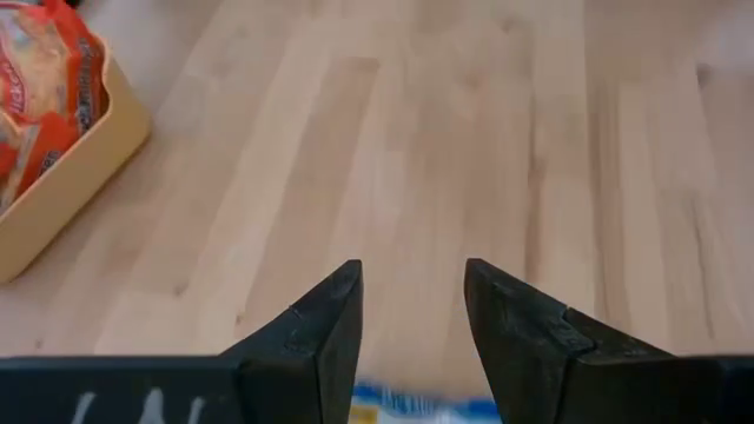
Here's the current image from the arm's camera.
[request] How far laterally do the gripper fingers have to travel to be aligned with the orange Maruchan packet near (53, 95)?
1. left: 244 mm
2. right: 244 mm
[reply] 1
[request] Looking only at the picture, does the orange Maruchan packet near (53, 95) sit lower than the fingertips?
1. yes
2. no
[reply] 2
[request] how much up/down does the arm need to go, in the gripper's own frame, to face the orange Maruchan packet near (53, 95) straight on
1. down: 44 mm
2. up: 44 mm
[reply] 2
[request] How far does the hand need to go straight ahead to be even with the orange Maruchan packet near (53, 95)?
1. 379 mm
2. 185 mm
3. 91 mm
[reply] 2
